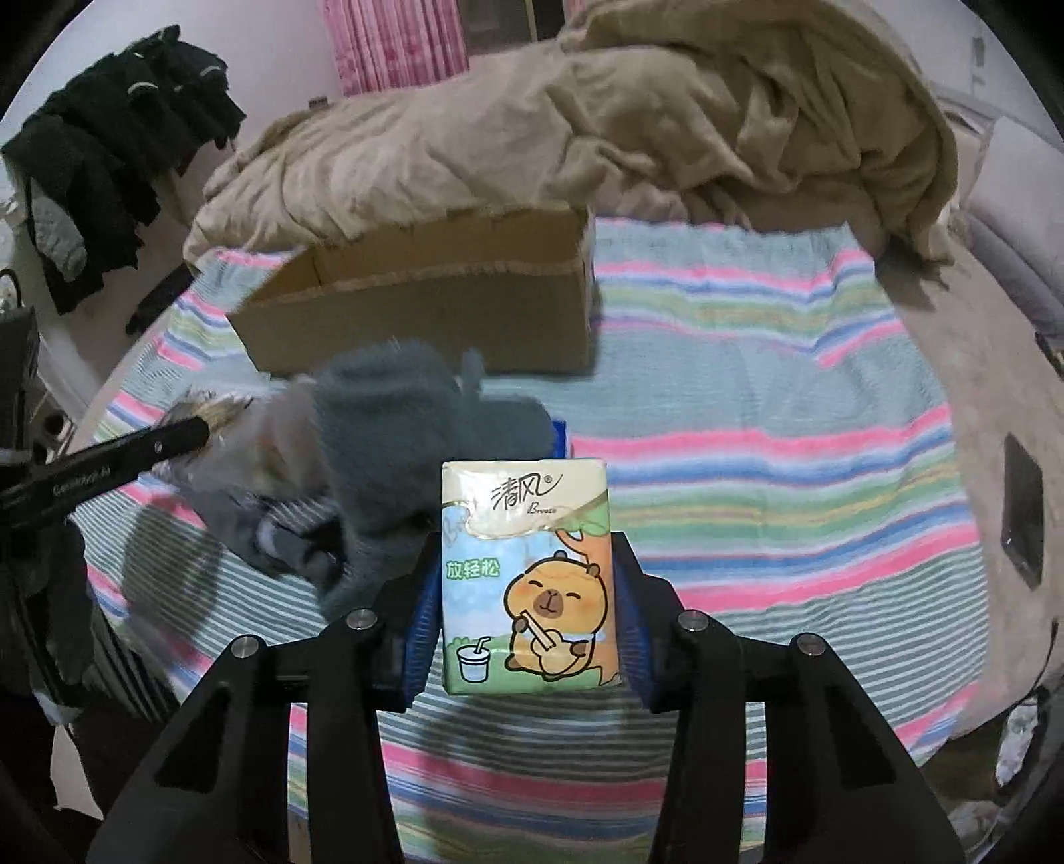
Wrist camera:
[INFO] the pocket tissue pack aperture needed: 4.3cm
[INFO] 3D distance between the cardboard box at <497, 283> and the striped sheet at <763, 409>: 15.9cm
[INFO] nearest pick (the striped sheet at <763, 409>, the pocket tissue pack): The pocket tissue pack
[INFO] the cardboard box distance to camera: 19.2cm
